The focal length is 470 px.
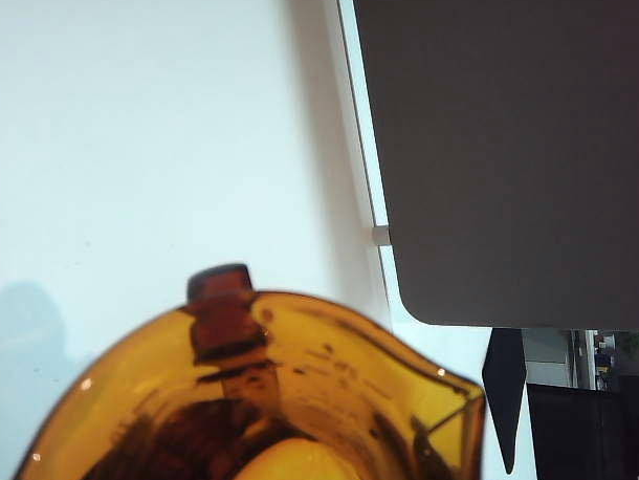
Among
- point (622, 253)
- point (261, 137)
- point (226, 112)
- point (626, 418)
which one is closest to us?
point (226, 112)

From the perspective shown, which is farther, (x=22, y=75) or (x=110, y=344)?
(x=110, y=344)

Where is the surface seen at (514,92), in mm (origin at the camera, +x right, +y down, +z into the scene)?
(172, -129, 419)

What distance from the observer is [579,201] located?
1.353 feet

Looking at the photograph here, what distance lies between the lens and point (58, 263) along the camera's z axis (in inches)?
9.10

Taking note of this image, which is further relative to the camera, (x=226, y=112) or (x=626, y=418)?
(x=626, y=418)

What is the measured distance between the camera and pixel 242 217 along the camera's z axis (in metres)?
0.35

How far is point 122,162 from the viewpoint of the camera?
26.6cm

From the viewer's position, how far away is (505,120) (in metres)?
0.43

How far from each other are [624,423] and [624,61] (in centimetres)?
182.0

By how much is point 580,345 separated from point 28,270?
322.9cm

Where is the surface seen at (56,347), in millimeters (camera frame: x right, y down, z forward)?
(-124, 51, 227)

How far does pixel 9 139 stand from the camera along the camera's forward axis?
21.7 cm

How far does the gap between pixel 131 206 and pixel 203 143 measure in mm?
75

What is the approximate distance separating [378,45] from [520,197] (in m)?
0.20

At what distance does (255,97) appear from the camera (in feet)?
1.22

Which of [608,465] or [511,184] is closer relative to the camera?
[511,184]

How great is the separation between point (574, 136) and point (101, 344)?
0.39 metres

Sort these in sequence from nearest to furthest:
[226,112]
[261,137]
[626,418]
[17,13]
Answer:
[17,13], [226,112], [261,137], [626,418]

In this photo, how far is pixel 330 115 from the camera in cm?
47.3

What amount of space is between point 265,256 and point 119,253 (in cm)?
12.6

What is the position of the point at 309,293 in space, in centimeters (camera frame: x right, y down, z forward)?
(-0.9, 4.7, 41.5)

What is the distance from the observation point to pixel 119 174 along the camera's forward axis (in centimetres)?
26.4
